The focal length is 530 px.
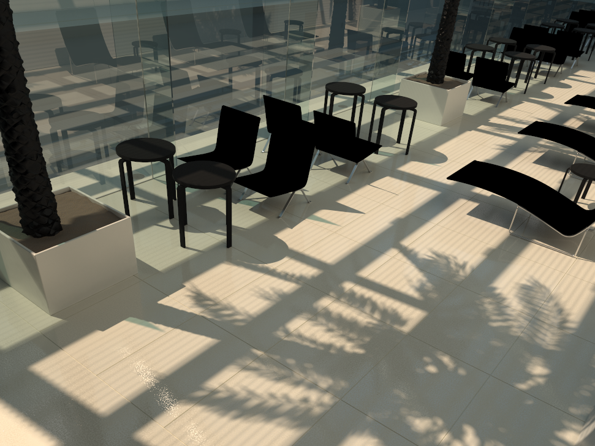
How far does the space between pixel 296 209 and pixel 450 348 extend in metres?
2.99

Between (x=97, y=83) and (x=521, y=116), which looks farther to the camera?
(x=521, y=116)

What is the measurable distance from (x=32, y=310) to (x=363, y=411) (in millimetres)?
3152

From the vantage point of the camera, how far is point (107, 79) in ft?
21.6

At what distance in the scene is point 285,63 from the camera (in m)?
9.10

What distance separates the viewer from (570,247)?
6738 millimetres

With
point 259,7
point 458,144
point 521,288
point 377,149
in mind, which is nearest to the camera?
point 521,288

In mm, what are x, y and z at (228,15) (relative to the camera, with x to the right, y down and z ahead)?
(-930, -2758, 7820)

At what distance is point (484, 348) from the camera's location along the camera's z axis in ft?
15.9

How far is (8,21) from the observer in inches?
164

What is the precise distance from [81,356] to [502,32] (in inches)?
563

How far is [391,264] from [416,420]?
232 cm

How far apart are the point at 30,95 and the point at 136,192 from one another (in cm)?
172

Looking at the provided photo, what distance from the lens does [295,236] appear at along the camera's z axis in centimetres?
647

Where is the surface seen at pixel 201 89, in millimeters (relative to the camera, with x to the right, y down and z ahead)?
(-1333, -1808, 7825)

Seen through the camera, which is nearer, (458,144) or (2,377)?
(2,377)

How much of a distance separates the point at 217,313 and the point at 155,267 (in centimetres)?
104

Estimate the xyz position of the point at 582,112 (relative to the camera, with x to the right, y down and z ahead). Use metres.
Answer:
(6.16, -2.34, 12.24)

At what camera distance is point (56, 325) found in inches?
185

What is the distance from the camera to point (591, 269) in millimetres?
6294

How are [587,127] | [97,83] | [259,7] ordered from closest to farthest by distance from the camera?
[97,83], [259,7], [587,127]

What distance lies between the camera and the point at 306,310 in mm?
5163

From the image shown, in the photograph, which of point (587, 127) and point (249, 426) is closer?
point (249, 426)
